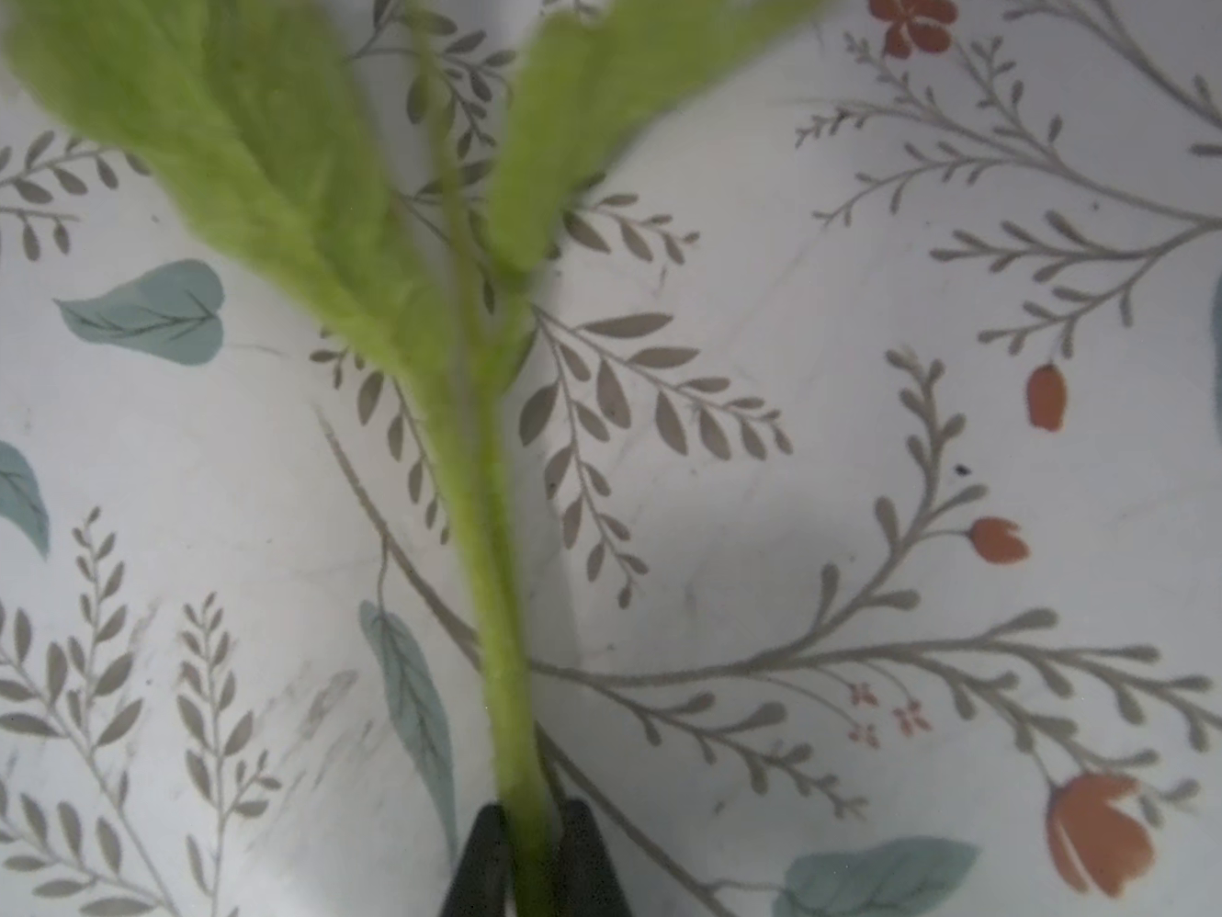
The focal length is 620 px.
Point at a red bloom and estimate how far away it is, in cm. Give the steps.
Location: (919, 12)
Edges: (890, 23), (956, 7)
Apparent size = sqrt((956 - 890)^2 + (23 - 7)^2) = 68 px
True size: about 1.1 cm
Distance = focal length * true size / apparent size = 620 * 1.1 / 68 = 10.0 cm
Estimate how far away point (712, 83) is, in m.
0.108
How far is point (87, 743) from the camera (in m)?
0.104
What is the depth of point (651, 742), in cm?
9.8
